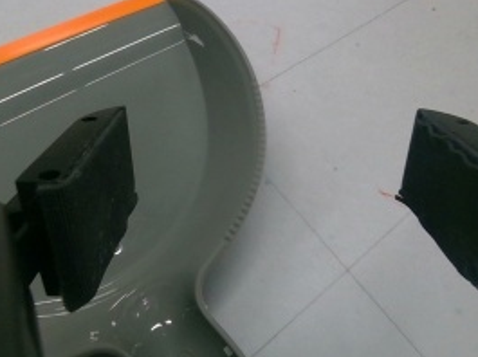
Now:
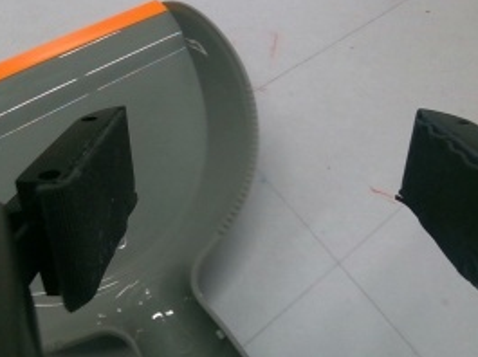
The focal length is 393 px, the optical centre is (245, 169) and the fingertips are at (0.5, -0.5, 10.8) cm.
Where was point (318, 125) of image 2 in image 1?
[323, 124]
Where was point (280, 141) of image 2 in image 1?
[284, 140]
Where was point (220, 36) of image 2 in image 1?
[224, 29]
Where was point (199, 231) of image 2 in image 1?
[201, 236]
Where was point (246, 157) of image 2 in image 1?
[252, 158]
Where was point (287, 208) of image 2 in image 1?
[293, 211]
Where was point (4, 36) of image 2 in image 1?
out of view
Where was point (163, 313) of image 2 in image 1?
[163, 323]
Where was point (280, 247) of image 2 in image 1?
[286, 253]
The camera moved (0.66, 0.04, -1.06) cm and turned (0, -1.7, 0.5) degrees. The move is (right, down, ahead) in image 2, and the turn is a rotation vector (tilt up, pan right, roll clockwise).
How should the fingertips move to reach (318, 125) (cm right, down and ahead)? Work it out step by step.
In image 1: (323, 124)
Lens distortion: small
Corrected for the turn = (323, 124) rotated by (0, 1.7, -0.5) degrees = (335, 123)
Disparity in x = 335 - 318 = 17 px
Pixels from centre = 335 - 245 = 90 px
Depth = (focal length × move right - pixels from centre × move ahead) / disparity = (393 × 0.66 - 90 × (-1.06)) / 17 = (259.38 - (-95.4)) / 17 = 354.78 / 17 = 20.9 cm
Right of the camera = (x - centre x) × depth / focal length = (318 - 245) × 20.9 / 393 = 3.9 cm
Down from the camera = (y - centre y) × depth / focal length = (125 - 169) × 20.9 / 393 = -2.3 cm
Offset = (right, down, depth) - fingertips = (3.9, -2.3, 20.9) - (0.5, -0.5, 10.8) = (3.4, -1.8, 10.1) cm
Would closing now pinch that exact spot? no
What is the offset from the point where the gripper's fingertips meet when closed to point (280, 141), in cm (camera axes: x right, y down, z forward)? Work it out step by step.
In image 1: (284, 140)
Lens distortion: small
Corrected for the turn = (284, 140) rotated by (0, 1.7, -0.5) degrees = (296, 140)
Disparity in x = 296 - 280 = 16 px
Pixels from centre = 296 - 245 = 51 px
Depth = (focal length × move right - pixels from centre × move ahead) / disparity = (393 × 0.66 - 51 × (-1.06)) / 16 = (259.38 - (-54.06)) / 16 = 313.44 / 16 = 19.6 cm
Right of the camera = (x - centre x) × depth / focal length = (280 - 245) × 19.6 / 393 = 1.7 cm
Down from the camera = (y - centre y) × depth / focal length = (141 - 169) × 19.6 / 393 = -1.4 cm
Offset = (right, down, depth) - fingertips = (1.7, -1.4, 19.6) - (0.5, -0.5, 10.8) = (1.2, -0.9, 8.8) cm
Would closing now pinch that exact spot? no
